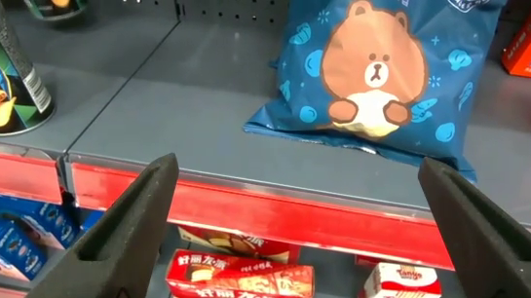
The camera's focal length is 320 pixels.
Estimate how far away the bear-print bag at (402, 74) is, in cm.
27.3
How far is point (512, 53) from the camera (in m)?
0.44
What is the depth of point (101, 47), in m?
0.40
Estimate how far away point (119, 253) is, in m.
0.08
